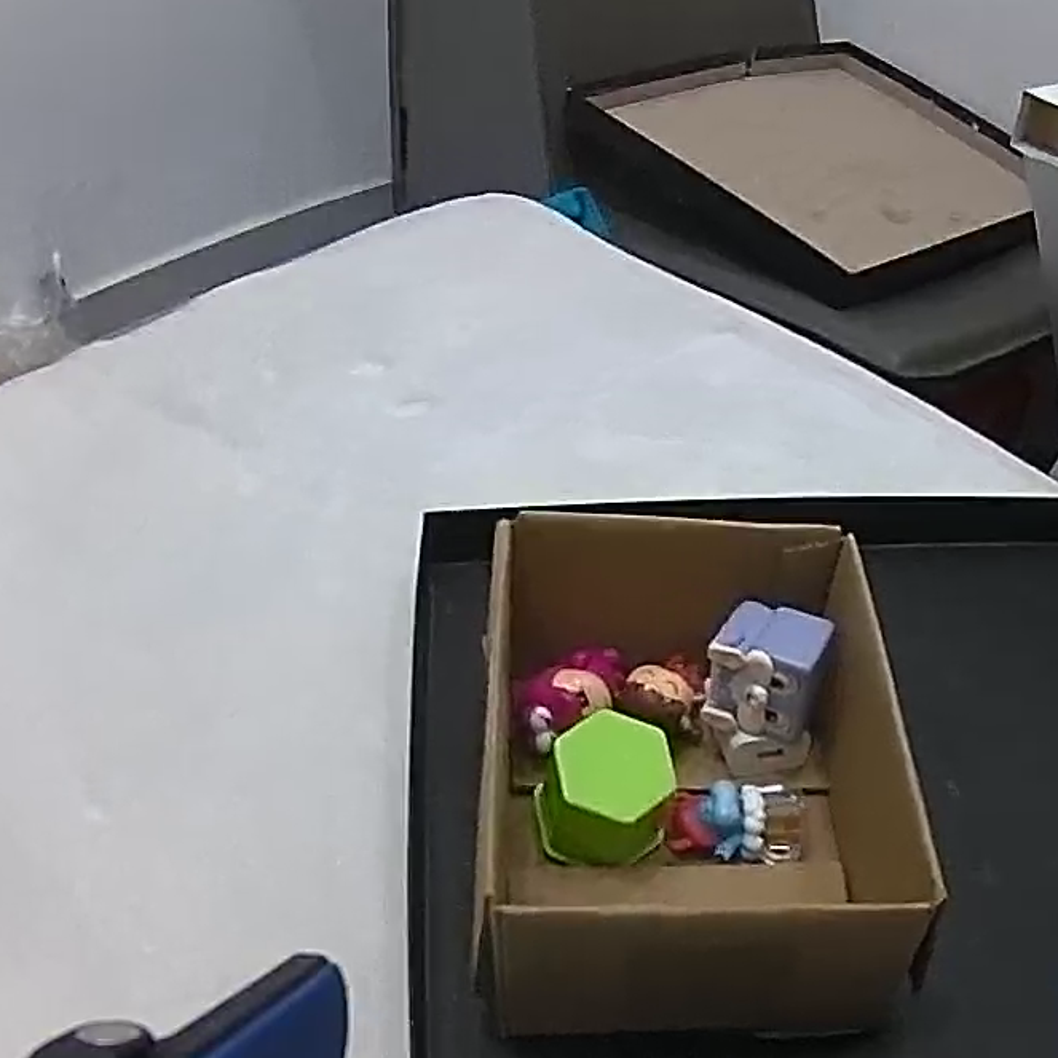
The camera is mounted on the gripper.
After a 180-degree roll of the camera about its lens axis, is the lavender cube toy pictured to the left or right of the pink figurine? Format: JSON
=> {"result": "left"}
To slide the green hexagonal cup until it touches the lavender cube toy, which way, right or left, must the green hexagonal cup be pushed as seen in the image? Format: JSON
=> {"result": "right"}
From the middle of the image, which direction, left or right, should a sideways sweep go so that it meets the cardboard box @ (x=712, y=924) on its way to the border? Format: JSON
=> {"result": "right"}
